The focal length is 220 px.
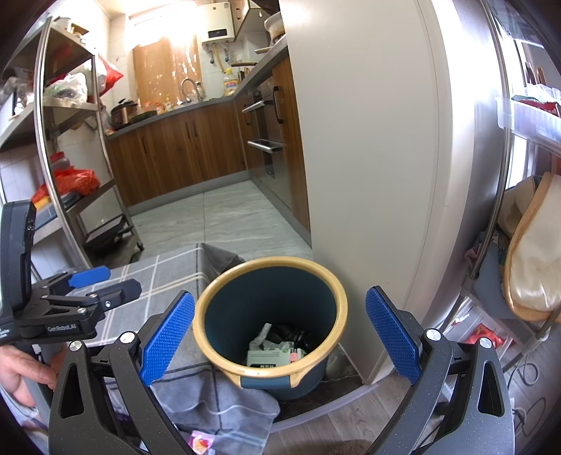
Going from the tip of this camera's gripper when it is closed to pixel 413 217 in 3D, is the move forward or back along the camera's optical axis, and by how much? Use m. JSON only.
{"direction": "forward", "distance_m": 0.060}

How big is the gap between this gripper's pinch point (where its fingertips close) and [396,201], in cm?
16.3

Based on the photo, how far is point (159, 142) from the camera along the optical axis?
4.831ft

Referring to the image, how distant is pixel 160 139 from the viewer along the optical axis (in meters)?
1.46

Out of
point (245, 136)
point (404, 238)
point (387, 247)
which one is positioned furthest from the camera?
point (245, 136)

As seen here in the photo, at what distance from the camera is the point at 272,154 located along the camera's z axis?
0.98 m

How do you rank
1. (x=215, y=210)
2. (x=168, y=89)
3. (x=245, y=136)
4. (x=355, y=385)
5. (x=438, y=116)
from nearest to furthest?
(x=438, y=116) → (x=355, y=385) → (x=215, y=210) → (x=245, y=136) → (x=168, y=89)

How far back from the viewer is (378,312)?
0.303 ft

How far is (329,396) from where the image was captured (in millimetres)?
371

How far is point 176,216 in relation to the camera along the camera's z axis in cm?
144.6

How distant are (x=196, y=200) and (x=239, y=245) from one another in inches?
35.42

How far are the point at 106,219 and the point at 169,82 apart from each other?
166.1 centimetres

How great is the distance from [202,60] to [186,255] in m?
2.26

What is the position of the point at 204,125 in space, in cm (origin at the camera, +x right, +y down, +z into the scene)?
(-63.2, -87.6, 154.7)

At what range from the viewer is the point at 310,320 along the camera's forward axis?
0.45 meters

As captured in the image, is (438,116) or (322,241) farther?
(322,241)

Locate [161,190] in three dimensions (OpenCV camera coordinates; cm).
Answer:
(-104.8, -35.5, 165.9)

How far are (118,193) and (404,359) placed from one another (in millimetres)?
1276

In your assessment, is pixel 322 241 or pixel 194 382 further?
pixel 322 241

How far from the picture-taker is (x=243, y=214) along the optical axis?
1280mm

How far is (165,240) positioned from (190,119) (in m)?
1.02

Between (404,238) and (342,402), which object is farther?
(342,402)

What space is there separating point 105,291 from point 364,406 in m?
0.51

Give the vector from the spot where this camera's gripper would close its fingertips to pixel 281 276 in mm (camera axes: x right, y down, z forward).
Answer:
(0, 56, 307)

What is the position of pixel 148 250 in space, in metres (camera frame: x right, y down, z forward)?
(-0.766, 0.112, 1.071)

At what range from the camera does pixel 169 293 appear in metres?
0.42

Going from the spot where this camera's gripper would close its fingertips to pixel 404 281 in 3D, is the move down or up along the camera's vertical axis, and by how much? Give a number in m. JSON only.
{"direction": "down", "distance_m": 0.024}
